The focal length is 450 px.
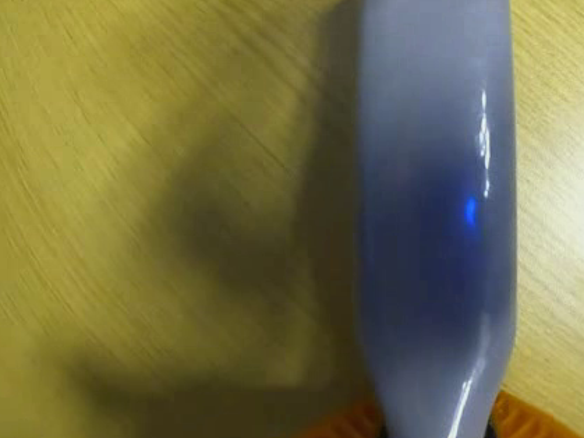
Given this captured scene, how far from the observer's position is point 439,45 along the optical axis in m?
0.075

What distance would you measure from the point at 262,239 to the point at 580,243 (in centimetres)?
10.2

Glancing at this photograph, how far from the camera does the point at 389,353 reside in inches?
3.27

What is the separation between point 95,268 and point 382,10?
15.7 cm

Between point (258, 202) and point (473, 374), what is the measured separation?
9.2cm

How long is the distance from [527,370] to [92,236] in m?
0.173

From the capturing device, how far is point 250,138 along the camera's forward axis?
144mm

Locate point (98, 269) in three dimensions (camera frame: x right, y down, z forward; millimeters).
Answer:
(-84, 24, 175)

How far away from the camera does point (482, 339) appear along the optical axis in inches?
3.02

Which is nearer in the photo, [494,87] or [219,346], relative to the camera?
[494,87]

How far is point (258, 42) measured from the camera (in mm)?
137

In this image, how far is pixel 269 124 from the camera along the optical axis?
141mm

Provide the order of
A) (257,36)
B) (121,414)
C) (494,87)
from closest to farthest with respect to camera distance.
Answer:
(494,87) < (257,36) < (121,414)

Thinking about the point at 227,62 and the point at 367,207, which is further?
the point at 227,62

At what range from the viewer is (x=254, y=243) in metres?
0.149

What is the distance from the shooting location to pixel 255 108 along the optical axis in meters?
0.141

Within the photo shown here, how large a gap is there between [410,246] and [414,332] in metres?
0.019

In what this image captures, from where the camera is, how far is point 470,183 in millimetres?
75

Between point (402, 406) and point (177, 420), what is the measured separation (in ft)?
0.457

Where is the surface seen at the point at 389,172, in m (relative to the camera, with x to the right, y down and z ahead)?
(0.018, -0.010, 0.080)

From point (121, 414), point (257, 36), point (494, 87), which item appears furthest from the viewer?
point (121, 414)

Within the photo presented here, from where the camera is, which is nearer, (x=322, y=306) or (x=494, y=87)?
(x=494, y=87)

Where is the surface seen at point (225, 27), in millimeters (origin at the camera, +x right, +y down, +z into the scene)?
(-27, -72, 140)
